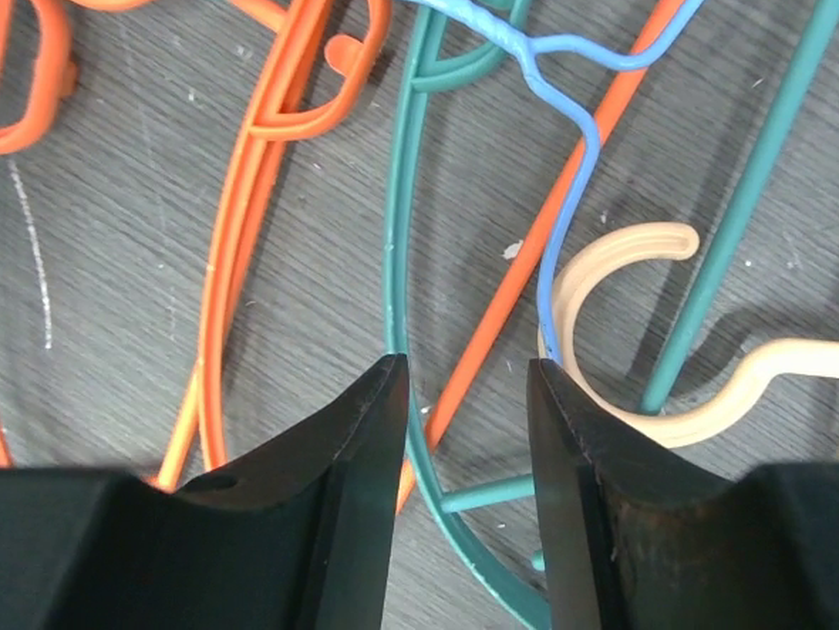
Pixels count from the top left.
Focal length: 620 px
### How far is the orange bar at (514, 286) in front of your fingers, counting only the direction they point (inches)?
1.6

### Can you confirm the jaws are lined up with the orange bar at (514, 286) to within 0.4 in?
No

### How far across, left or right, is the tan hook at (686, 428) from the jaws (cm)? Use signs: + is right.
+6.7

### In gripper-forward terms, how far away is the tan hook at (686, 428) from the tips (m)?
0.006

